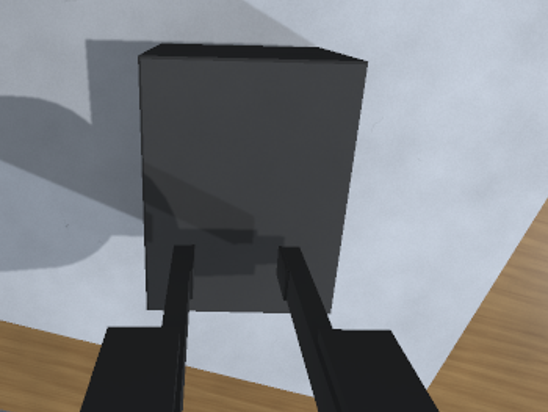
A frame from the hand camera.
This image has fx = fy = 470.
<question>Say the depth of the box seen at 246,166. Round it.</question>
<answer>14 centimetres</answer>
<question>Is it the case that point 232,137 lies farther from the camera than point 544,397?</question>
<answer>no</answer>
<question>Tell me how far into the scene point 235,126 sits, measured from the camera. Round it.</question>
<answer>14 centimetres</answer>
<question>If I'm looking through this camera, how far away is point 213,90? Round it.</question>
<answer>13 centimetres</answer>
